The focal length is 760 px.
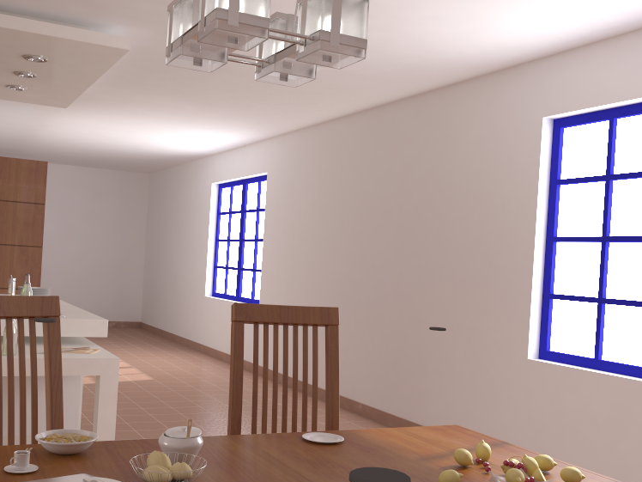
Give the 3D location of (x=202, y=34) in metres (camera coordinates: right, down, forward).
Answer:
(-0.21, -0.37, 1.36)

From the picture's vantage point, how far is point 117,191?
12.0 m

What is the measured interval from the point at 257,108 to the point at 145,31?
2.14m

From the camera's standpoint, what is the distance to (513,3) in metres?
3.75

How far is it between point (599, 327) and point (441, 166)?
5.61ft

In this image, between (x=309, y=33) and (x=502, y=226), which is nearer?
(x=309, y=33)

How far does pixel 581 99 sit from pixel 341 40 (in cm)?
327

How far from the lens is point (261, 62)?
1630 millimetres

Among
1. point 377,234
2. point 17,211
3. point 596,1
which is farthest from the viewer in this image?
point 17,211

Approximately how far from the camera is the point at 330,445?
74.4 inches

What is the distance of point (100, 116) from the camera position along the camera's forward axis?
7.34 m

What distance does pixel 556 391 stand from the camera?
433cm

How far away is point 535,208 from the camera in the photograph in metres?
4.59

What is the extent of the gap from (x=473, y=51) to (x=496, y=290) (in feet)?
4.80

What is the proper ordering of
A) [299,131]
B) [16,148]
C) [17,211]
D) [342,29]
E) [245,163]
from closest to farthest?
1. [342,29]
2. [17,211]
3. [299,131]
4. [245,163]
5. [16,148]

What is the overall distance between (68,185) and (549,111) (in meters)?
8.84

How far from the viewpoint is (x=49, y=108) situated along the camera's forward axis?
7.08 m

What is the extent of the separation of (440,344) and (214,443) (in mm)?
3638

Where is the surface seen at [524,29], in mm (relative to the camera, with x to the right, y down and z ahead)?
(1076, -1116, 4124)

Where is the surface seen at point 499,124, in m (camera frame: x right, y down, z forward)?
(1.13, -0.74, 4.92)

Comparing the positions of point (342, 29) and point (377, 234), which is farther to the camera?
point (377, 234)

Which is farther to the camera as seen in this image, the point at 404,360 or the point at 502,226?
the point at 404,360

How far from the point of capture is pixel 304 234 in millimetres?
7240
